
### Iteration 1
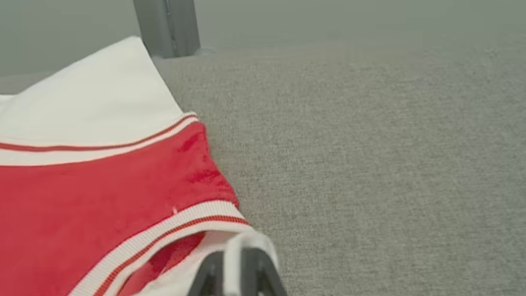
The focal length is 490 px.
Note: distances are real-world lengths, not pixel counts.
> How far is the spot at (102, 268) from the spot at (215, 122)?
0.118 meters

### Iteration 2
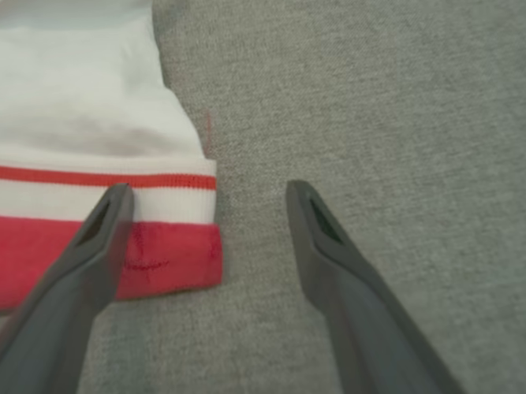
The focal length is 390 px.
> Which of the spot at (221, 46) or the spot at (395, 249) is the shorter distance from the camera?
the spot at (395, 249)
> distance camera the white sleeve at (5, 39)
0.110 meters
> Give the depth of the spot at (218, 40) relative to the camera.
0.144 meters
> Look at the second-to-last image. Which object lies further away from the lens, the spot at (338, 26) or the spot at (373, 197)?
the spot at (338, 26)

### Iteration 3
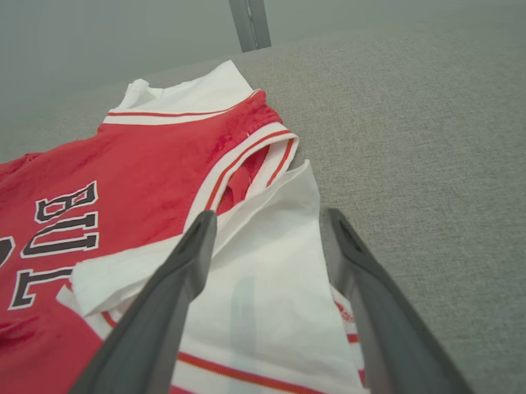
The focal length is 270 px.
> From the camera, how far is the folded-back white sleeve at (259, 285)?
0.133 meters
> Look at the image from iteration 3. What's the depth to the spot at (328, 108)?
0.228 meters
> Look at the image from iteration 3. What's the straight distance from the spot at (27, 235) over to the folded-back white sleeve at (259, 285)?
0.192 meters
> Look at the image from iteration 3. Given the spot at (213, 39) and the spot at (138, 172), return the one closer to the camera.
the spot at (138, 172)
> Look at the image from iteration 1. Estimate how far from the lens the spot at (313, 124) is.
0.267 meters
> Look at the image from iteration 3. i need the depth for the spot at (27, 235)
0.200 meters
